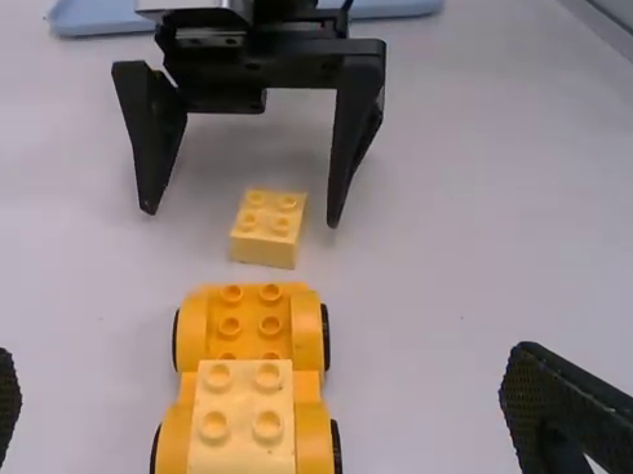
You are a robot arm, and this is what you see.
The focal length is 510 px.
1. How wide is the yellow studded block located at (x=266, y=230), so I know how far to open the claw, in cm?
3.1 cm.
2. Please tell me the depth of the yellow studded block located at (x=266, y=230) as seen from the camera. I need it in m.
0.244 m.
